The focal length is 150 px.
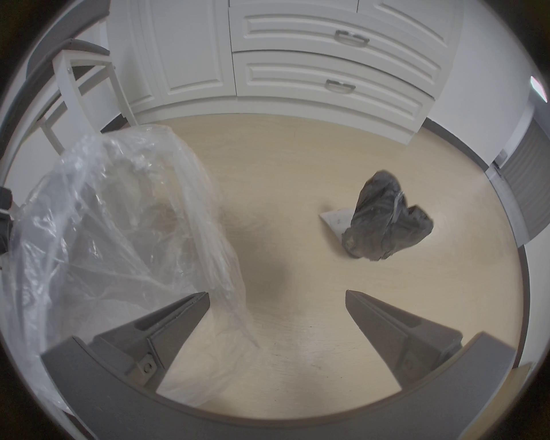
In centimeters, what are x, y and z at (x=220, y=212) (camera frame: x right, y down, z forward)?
(-11.3, -1.7, 29.6)

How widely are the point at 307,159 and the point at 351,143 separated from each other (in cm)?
22.3

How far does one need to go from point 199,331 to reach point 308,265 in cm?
22.2

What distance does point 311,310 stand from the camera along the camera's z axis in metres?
0.221

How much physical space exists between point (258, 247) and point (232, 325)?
0.143 m

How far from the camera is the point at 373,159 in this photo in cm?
42.6

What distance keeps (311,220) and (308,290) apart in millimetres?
139

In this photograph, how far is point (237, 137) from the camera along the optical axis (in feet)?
1.531

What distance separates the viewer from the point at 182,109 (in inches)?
21.83

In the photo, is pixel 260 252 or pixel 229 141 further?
pixel 229 141

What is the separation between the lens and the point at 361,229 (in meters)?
0.182

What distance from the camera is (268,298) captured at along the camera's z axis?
0.230m

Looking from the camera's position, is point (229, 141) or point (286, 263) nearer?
point (286, 263)

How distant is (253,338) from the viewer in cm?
19.7

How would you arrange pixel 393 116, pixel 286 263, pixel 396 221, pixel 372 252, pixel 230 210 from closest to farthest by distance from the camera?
1. pixel 396 221
2. pixel 372 252
3. pixel 286 263
4. pixel 230 210
5. pixel 393 116

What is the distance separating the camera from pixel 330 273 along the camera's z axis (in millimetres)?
252

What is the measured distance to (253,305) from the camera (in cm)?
22.4

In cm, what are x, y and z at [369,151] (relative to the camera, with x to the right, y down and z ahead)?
(34.0, -24.9, 45.0)

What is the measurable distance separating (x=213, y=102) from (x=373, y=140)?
710 millimetres

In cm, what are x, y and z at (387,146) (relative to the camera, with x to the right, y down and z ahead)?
(46.8, -30.7, 48.5)

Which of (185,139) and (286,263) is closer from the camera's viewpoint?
(286,263)

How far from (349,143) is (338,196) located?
28.2cm

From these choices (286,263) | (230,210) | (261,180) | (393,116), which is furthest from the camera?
(393,116)
